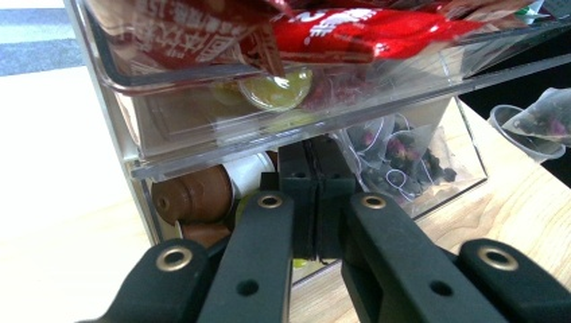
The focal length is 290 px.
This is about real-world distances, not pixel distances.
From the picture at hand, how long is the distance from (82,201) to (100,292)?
81 mm

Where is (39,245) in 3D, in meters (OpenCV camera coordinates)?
(-0.183, 0.064, 0.217)

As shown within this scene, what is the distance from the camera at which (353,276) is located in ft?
0.25

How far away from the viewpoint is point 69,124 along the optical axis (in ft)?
0.94

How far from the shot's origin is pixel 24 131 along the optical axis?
273 millimetres

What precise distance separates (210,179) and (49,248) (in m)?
0.15

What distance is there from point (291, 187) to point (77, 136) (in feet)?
0.92

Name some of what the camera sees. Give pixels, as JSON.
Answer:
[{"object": "small clear cup", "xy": [532, 143]}]

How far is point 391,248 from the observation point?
6.0cm

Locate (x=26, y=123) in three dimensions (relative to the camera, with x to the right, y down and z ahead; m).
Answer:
(-0.249, -0.037, 0.279)

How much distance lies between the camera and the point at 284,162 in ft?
0.32

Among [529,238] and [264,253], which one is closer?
[264,253]

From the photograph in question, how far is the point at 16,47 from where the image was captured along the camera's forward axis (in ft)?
3.98

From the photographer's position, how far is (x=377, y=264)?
60mm

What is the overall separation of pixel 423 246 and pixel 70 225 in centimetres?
26.4

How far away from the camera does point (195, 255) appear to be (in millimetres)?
61

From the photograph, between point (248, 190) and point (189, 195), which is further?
point (248, 190)

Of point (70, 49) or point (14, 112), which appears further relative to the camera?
point (70, 49)
